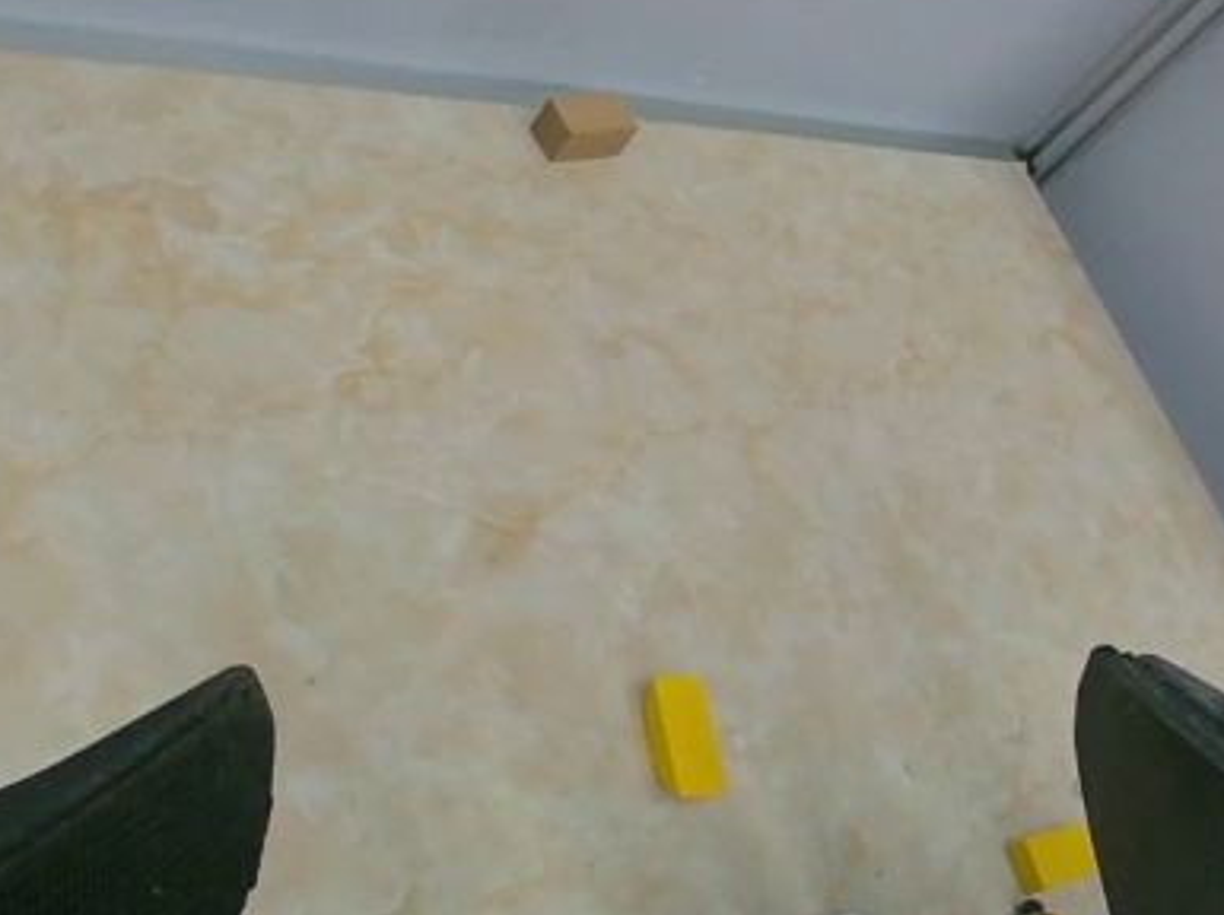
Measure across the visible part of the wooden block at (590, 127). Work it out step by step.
True size ≈ 5.6 cm
Endpoints: (532, 127), (637, 127)
Size in pixels = 637 - 532 = 105 px
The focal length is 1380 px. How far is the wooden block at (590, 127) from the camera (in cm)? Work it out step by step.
Depth = focal length · true size / size in pixels = 1380 · 5.6 / 105 = 73.6 cm
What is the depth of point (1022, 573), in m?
0.77
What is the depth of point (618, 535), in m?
0.63
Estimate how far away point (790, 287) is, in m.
0.79
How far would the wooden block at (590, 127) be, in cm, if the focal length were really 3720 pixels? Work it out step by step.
Depth = focal length · true size / size in pixels = 3720 · 5.6 / 105 = 198.4 cm
